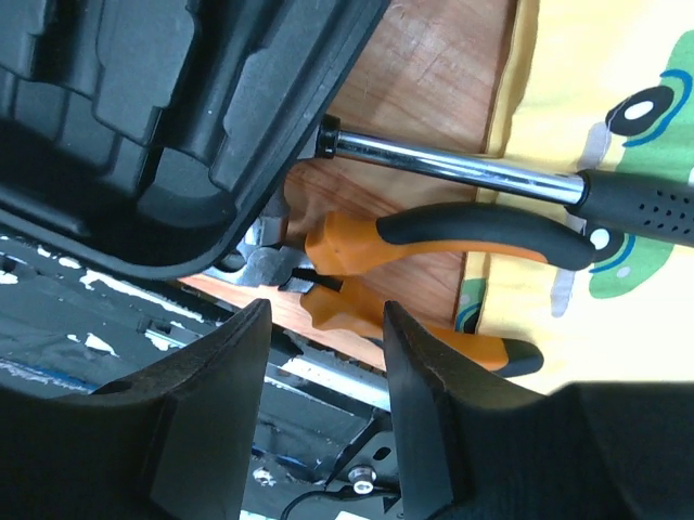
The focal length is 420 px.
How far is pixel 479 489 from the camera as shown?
0.056 meters

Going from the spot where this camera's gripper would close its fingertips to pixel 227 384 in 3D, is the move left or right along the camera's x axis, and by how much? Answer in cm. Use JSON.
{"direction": "left", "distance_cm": 2.0}

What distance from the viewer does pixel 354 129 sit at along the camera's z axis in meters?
0.135

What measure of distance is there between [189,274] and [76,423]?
59 millimetres

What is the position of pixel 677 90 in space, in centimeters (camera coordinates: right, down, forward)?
(9.7, -4.8, 12.1)

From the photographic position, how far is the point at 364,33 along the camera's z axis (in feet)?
0.251

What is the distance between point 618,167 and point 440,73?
0.065 metres

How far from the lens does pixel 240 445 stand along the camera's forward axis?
0.106 m

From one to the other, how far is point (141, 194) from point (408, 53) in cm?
8.8

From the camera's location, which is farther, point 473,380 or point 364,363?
point 364,363

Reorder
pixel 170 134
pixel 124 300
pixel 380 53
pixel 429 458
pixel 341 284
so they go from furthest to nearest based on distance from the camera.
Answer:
pixel 124 300, pixel 341 284, pixel 380 53, pixel 170 134, pixel 429 458

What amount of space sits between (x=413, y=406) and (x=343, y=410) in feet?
0.402

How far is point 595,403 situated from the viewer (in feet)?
0.108

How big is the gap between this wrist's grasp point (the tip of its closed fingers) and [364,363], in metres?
0.051

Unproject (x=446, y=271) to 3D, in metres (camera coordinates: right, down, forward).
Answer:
(0.039, 0.005, 0.160)

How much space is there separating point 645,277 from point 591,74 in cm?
7.9

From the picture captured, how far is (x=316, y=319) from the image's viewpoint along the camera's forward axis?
0.150m

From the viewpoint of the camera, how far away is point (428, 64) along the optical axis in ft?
0.411

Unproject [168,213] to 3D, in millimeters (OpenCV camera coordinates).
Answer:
(-50, -12, 119)

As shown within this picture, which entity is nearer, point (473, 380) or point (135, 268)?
point (473, 380)

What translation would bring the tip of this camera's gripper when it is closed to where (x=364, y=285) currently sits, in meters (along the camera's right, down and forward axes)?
(0.014, -0.009, 0.010)

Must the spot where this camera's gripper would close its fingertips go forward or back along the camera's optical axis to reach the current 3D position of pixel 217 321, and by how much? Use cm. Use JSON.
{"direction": "forward", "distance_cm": 2.6}

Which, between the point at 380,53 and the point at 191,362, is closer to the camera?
the point at 191,362

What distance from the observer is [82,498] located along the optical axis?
0.159 feet

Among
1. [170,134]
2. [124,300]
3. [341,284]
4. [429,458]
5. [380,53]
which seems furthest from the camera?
[124,300]

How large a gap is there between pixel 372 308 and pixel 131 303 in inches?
3.86

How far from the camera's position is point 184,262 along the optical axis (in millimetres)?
100
